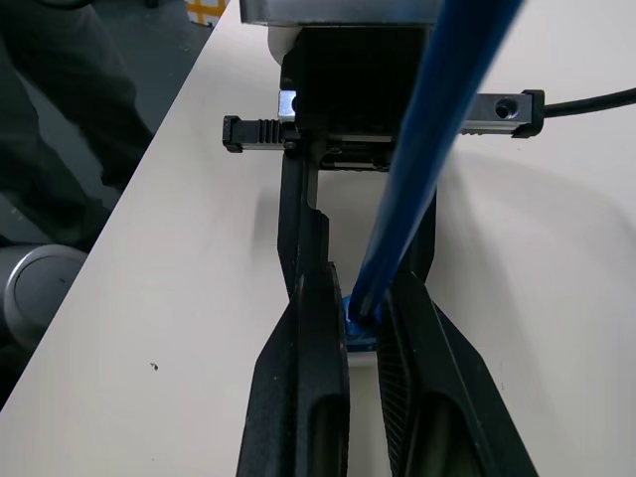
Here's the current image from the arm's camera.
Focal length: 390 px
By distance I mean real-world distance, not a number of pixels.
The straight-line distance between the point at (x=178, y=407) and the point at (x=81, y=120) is 88 cm.
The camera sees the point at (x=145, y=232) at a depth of 17 cm.
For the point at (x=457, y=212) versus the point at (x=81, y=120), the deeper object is the point at (x=81, y=120).
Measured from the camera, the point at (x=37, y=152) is 75 cm away.
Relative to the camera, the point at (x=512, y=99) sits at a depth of 11 cm.
